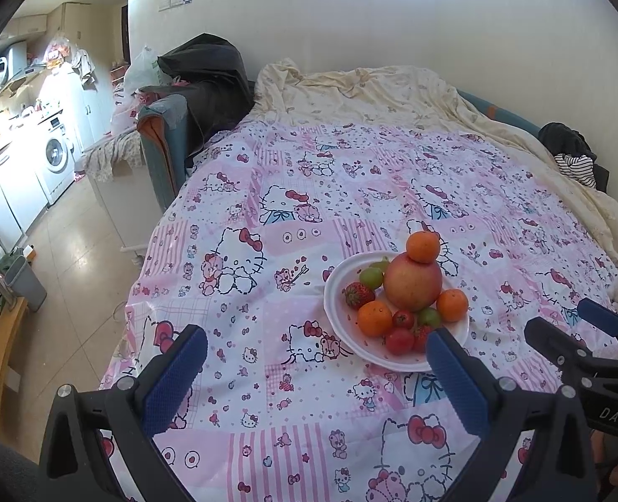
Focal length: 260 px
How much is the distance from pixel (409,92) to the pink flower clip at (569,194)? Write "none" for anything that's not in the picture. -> none
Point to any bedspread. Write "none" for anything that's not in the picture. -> (356,195)
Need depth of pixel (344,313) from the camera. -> 0.31 m.
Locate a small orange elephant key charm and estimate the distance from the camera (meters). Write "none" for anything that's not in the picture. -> none
